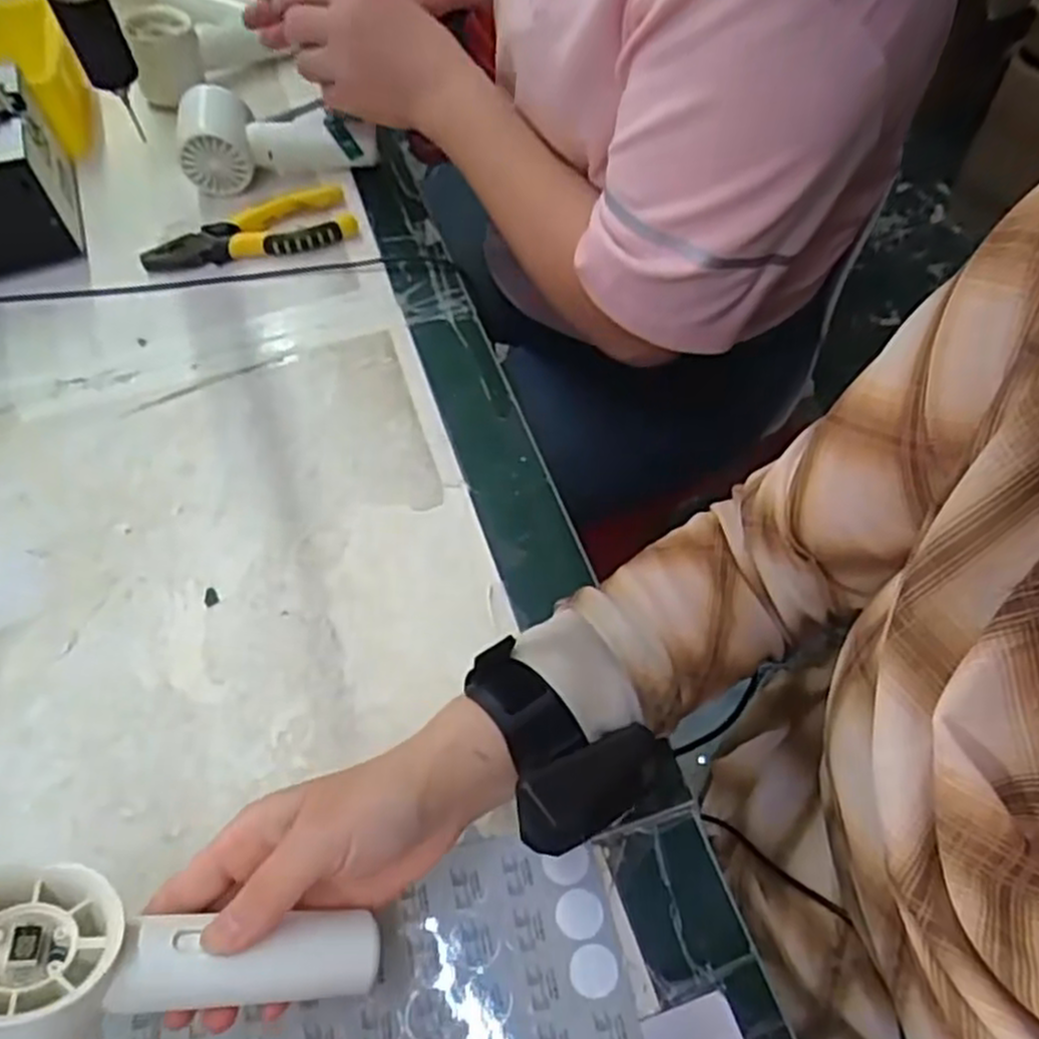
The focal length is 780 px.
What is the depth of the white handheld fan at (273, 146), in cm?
60.9
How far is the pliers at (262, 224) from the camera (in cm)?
58.8
